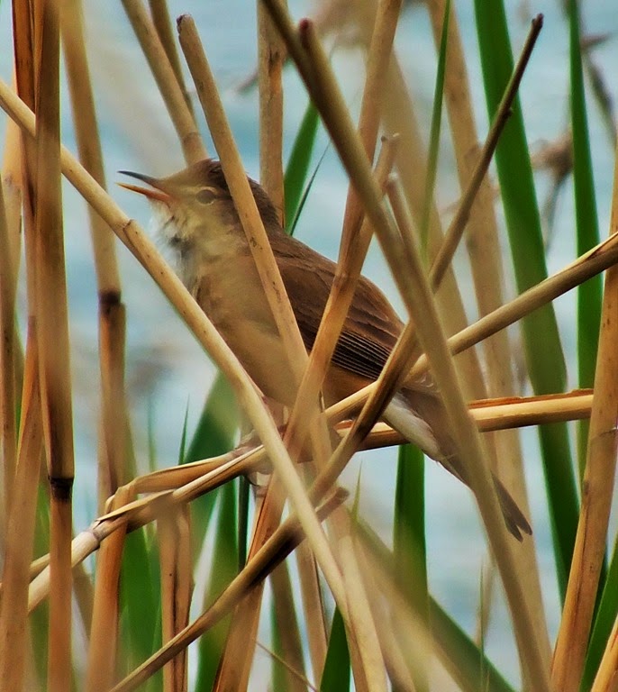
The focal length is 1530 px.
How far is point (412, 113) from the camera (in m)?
0.223
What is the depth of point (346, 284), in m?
0.228
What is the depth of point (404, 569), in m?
0.241
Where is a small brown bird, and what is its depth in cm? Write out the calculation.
Position in the image: (308, 296)
Opposite edges: (124, 174), (528, 523)
Size in pixels = sqrt((528 - 124)^2 + (523 - 174)^2) = 534 px
True size ≈ 12.8 cm
Depth = focal length * true size / size in pixels = 1530 * 12.8 / 534 = 36.7 cm
